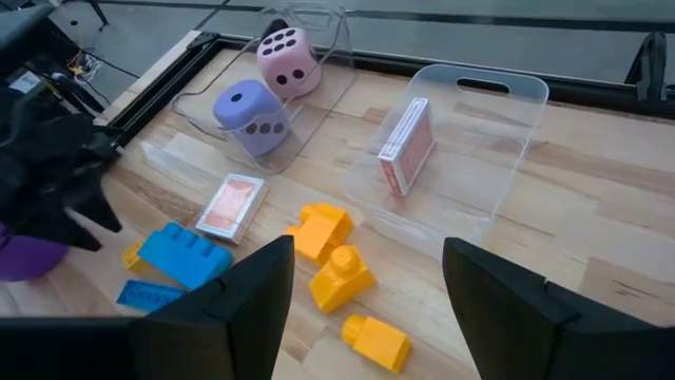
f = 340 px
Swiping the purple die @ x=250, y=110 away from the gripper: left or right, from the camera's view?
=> left
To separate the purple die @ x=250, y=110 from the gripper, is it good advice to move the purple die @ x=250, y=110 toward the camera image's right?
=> no
